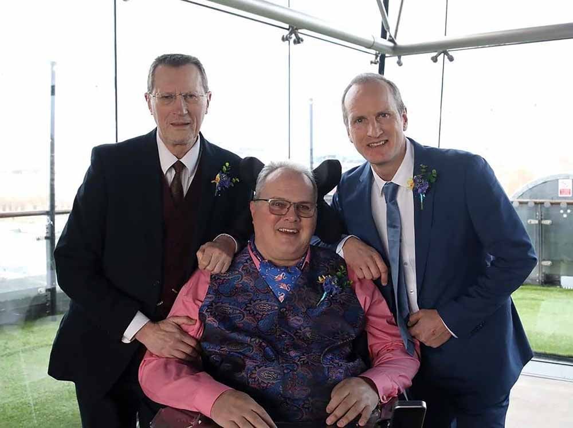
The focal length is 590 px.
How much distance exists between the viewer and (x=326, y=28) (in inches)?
159

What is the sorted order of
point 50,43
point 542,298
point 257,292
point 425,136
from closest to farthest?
point 257,292, point 50,43, point 425,136, point 542,298

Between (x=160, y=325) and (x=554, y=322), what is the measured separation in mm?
5334

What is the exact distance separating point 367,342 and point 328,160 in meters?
0.71

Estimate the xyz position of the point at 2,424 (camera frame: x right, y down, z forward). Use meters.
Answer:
(-1.56, 1.16, 3.23)

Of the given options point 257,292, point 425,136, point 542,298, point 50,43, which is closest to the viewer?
point 257,292

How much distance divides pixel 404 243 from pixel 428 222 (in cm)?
13

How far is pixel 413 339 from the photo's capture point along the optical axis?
2178 mm

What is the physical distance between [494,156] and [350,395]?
4432 mm

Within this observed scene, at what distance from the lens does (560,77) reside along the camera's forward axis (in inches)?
197

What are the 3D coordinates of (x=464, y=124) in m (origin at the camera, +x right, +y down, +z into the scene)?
(1.63, -0.82, 5.35)

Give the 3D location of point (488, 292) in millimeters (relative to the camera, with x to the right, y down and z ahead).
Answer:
(717, 279, 2080)

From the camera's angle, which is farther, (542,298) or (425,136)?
(542,298)

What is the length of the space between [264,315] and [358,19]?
11.3 ft

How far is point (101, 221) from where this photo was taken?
6.93 feet

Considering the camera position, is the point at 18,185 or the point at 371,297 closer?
the point at 371,297

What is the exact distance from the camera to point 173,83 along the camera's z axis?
2.14 metres

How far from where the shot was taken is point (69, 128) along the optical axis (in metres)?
3.31

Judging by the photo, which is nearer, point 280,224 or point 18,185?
point 280,224

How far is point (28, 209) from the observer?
3.23 m

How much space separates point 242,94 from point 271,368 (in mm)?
2422

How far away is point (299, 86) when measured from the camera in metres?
4.29

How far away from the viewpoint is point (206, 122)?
3.71m
